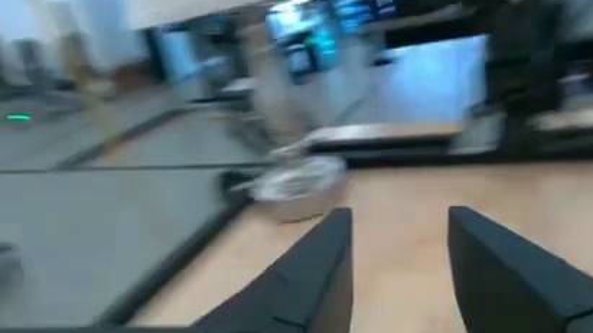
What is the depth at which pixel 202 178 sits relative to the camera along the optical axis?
11.536 ft

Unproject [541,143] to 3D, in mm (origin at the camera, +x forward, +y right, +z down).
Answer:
(610, 339, -31)

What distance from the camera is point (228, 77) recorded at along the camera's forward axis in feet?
18.888

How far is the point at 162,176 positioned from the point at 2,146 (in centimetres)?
311.1

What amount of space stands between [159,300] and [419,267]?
11.43 inches

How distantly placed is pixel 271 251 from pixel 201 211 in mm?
2476

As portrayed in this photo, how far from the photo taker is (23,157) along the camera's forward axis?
5260 millimetres

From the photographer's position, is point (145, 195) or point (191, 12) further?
point (145, 195)

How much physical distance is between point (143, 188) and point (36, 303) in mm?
1266

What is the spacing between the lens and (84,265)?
2.727 metres

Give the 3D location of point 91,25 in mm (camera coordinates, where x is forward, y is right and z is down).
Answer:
(6103, -2562, -1788)

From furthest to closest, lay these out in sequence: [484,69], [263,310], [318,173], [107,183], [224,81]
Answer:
[224,81], [107,183], [318,173], [484,69], [263,310]

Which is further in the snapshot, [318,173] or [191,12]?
[318,173]

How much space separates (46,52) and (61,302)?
4.657 meters

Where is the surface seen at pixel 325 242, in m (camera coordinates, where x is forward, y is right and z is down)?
(0.086, 0.005, 0.014)

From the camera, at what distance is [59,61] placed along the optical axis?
6188mm

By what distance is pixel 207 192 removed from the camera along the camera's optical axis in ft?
10.631

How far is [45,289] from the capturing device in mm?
2611

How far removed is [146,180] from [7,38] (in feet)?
11.897

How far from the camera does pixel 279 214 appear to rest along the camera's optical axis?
64.3cm

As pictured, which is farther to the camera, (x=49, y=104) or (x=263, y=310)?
(x=49, y=104)

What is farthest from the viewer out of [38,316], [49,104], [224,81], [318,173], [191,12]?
[49,104]

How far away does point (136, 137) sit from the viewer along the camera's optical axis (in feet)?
16.666
